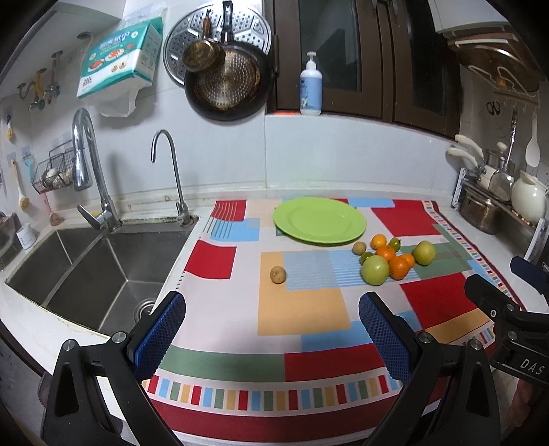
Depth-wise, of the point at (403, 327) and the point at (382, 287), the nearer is the point at (403, 327).
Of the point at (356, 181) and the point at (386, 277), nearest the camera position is the point at (386, 277).
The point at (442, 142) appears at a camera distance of nineteen inches.
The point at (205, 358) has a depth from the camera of eight inches.
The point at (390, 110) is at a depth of twenty inches.
